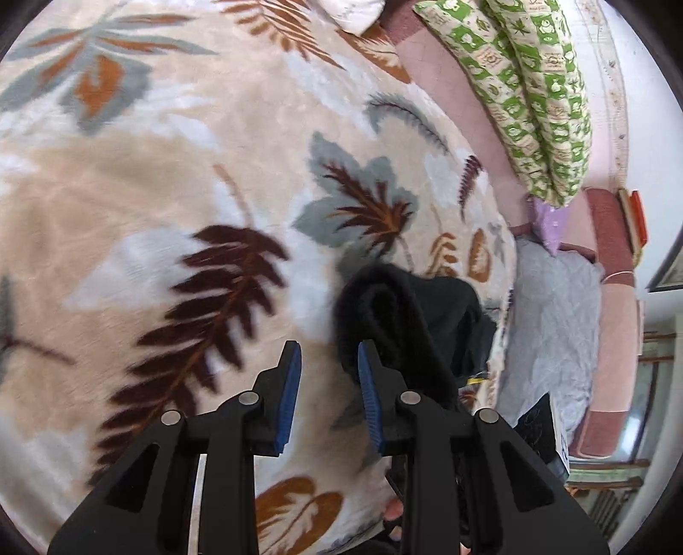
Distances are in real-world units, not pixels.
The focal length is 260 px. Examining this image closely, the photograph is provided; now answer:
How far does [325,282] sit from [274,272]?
41 millimetres

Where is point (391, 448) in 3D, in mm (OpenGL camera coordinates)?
(19, -50, -64)

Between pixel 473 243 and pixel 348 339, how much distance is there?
341 millimetres

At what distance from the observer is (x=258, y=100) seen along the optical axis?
144 millimetres

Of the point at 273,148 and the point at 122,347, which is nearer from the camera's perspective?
the point at 122,347

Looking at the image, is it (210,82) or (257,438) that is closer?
(257,438)

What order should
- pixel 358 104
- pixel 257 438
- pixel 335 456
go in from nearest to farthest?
pixel 257 438 → pixel 335 456 → pixel 358 104

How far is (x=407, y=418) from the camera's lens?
0.070 metres

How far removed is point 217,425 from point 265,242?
10.6 centimetres

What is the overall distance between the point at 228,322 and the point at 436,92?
1.588ft

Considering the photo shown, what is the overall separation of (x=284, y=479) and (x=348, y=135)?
27.6 cm

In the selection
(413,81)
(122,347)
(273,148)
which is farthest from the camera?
(413,81)

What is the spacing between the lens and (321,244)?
0.584ft

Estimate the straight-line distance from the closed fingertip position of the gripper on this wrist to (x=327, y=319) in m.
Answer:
0.048

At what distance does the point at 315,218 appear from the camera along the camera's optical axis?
175 millimetres

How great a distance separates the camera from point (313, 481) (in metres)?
0.158

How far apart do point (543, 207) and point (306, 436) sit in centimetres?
74.7

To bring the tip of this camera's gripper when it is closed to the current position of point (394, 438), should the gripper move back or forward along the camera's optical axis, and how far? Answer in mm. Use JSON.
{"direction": "back", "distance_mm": 67}

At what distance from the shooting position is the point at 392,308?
0.594ft

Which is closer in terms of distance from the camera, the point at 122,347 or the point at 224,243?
the point at 122,347

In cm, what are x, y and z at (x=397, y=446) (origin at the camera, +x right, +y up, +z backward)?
(2.0, -4.9, -6.4)

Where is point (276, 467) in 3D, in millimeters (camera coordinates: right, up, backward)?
(-34, -124, -139)

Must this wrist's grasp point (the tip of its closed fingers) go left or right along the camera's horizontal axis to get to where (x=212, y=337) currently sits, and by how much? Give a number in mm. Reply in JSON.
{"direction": "left", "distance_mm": 59}

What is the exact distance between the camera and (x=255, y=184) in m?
0.143

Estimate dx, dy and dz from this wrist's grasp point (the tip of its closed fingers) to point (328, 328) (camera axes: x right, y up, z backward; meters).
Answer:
(0.000, 0.001, -0.048)

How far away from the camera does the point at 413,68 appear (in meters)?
0.318

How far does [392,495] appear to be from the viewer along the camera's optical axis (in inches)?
9.17
